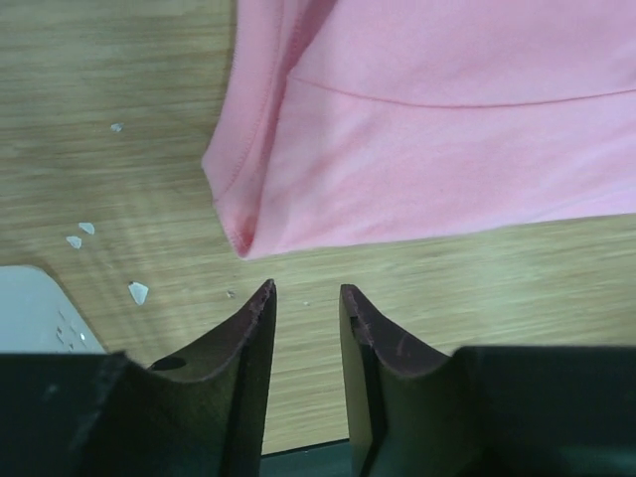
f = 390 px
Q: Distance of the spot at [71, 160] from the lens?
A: 0.152 m.
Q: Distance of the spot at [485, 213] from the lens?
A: 0.201 m.
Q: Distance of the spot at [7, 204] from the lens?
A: 0.159 m.
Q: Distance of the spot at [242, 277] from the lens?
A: 0.209 m.
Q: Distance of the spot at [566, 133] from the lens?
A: 0.181 m.
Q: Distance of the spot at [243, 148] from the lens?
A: 0.162 m.
